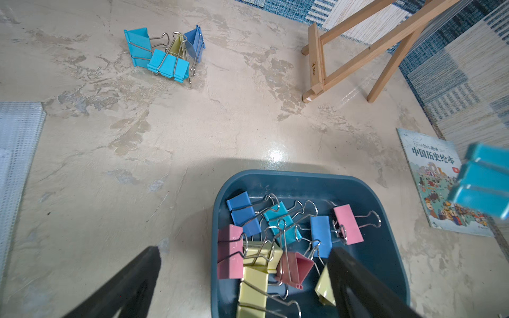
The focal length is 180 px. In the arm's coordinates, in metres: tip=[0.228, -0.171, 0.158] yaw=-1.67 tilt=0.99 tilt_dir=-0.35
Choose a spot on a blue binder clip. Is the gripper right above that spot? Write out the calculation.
Blue binder clip: pixel (195, 44)
Where the gripper would land: (217, 254)
Offset right in the image: about -0.051 m
Offset up in the image: about 0.277 m
Image right, in the arm's axes = (cos(yaw), sin(yaw)) = (cos(-1.67), sin(-1.67)) = (-0.099, -0.995)
Image up, in the arm's axes = (-sin(yaw), cos(yaw)) = (0.995, -0.099)
Move = offset right * image right + offset up * image up = -0.051 * (-0.099, -0.995) + 0.277 * (0.995, -0.099) = (0.281, 0.023) m
New position = tip + move = (0.228, -0.171) + (0.281, 0.023) = (0.509, -0.148) m
Distance to move = sqrt(0.281^2 + 0.023^2) = 0.282 m
Lined up (within 0.02 m)? 0.282 >= 0.02, so no
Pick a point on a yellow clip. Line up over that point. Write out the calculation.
Yellow clip: pixel (324, 286)
Where the gripper would land: (217, 254)
Offset right in the image: about 0.144 m
Offset up in the image: about -0.036 m
Image right, in the arm's axes = (cos(yaw), sin(yaw)) = (cos(-1.67), sin(-1.67)) = (-0.099, -0.995)
Image up, in the arm's axes = (-sin(yaw), cos(yaw)) = (0.995, -0.099)
Move = offset right * image right + offset up * image up = 0.144 * (-0.099, -0.995) + (-0.036) * (0.995, -0.099) = (-0.050, -0.140) m
New position = tip + move = (0.228, -0.171) + (-0.050, -0.140) = (0.178, -0.311) m
Distance to move = sqrt((-0.050)^2 + (-0.140)^2) = 0.149 m
Lined up already (within 0.02 m)? 0.149 >= 0.02, so no
